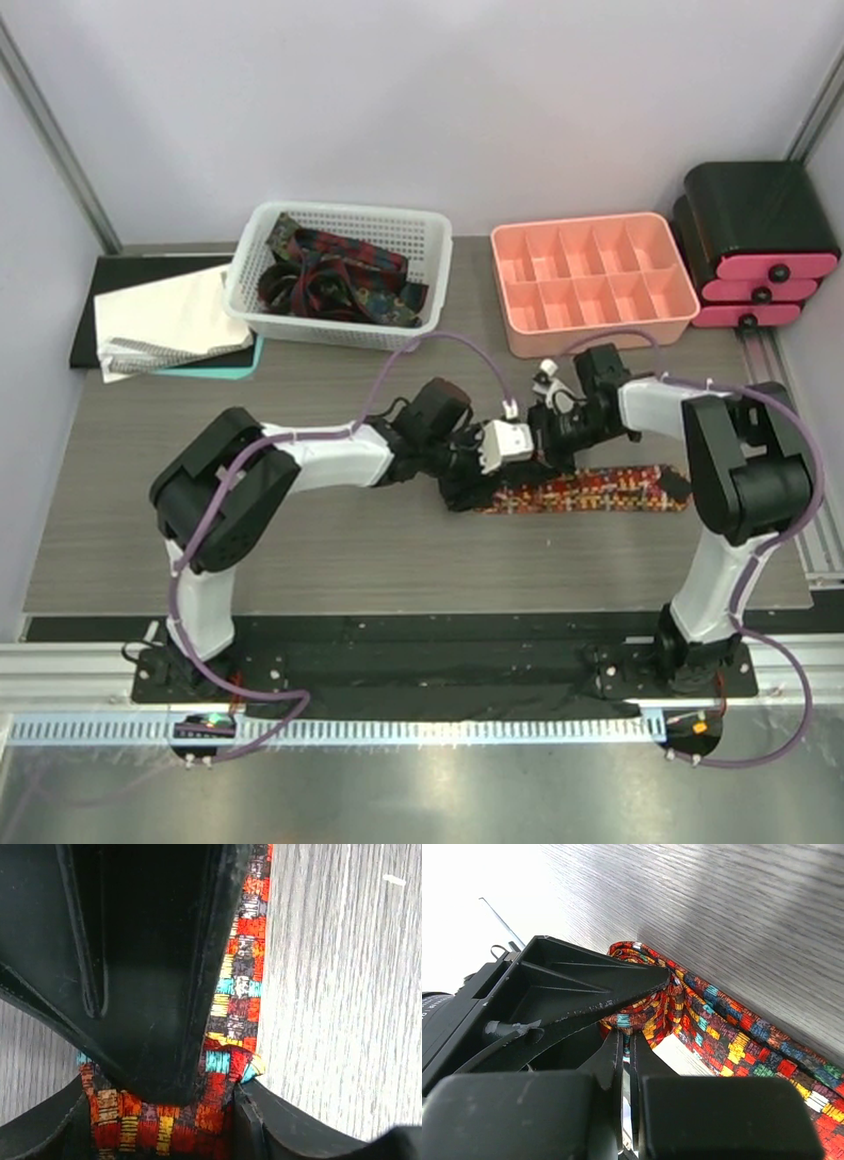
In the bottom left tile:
What's the distance from my viewpoint to the spot at [83, 1003], in inches? -> 3.3 inches
Estimate the distance that separates the spot at [129, 911] and the spot at [338, 916]. In inches, please. -> 4.3 inches
At what distance from the camera does the spot at [287, 921] appear, in inches? -> 6.2 inches
